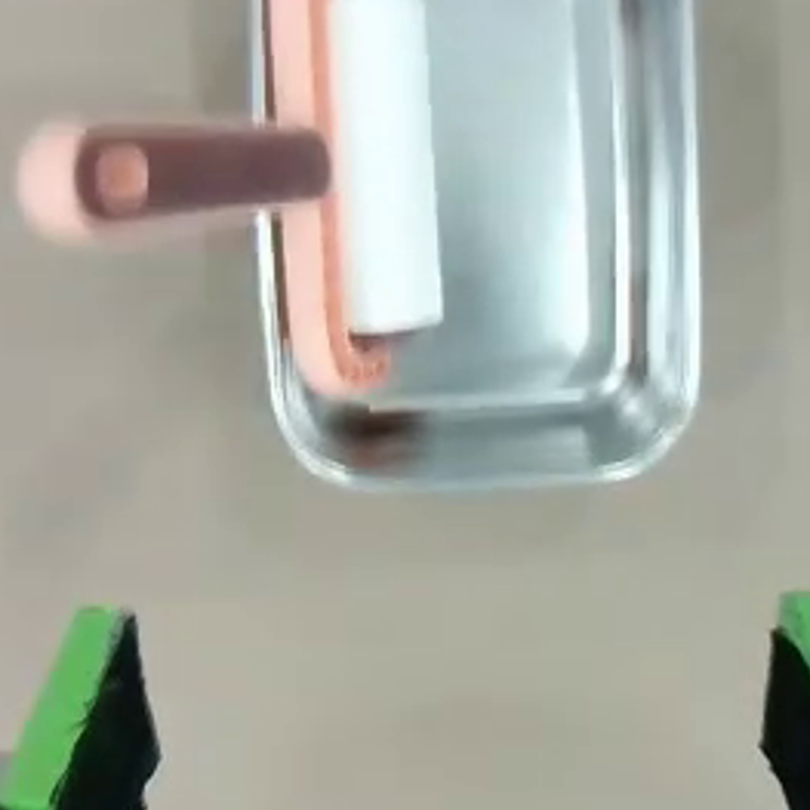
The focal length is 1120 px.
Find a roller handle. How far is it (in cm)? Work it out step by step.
Position in the image: (164, 170)
Endpoints: (174, 124), (174, 220)
Size in the image = 220 - 124 = 96 px
Physical size ~ 2.1 cm
Depth = focal length * physical size / size in the image = 1120 * 2.1 / 96 = 24.5 cm
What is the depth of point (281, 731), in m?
0.398
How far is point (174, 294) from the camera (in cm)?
37.4
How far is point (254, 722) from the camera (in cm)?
39.7
